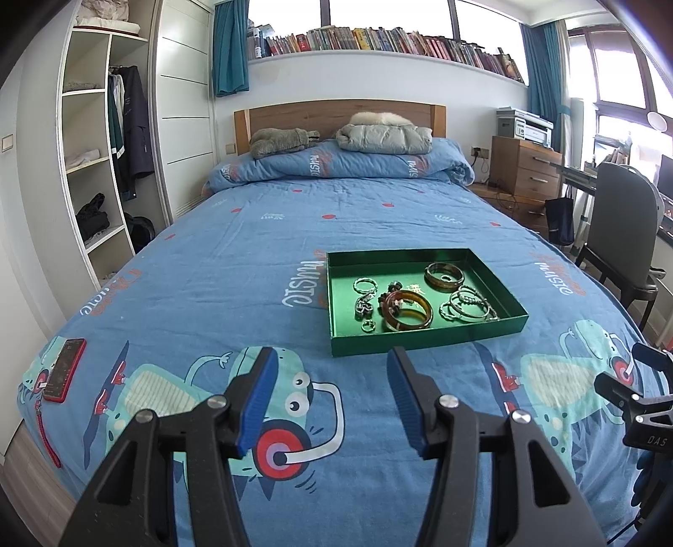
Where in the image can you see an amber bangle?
[408,314]

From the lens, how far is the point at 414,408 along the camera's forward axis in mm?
77

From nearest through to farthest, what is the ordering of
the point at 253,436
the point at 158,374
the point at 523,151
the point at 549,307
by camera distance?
the point at 253,436 → the point at 158,374 → the point at 549,307 → the point at 523,151

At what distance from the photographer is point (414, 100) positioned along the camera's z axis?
4.918ft

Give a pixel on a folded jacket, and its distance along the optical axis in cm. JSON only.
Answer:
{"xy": [385, 139], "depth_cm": 124.9}

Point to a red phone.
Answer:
(64,369)

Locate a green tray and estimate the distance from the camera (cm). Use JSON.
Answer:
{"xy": [425, 337], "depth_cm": 31.0}

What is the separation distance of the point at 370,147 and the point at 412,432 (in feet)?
4.730

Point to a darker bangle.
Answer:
(443, 276)

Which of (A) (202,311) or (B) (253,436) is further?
(A) (202,311)

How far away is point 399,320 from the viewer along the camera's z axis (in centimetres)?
36.8

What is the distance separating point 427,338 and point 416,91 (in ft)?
6.419

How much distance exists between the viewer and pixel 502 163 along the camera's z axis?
1525 mm

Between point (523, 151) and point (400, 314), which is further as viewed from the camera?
point (523, 151)

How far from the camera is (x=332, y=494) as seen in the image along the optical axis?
18.2cm

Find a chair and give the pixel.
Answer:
(623, 248)

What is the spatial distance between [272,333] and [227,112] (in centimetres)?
201.3

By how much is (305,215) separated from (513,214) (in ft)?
5.262

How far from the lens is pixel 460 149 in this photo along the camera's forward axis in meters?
1.452

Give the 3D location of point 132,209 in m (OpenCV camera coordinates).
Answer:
(-1.291, -0.474, 1.241)

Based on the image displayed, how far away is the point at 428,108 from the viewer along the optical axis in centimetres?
148.2

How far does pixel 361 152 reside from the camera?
4.287 feet

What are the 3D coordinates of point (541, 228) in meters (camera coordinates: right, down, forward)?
(1.664, -0.439, 1.539)
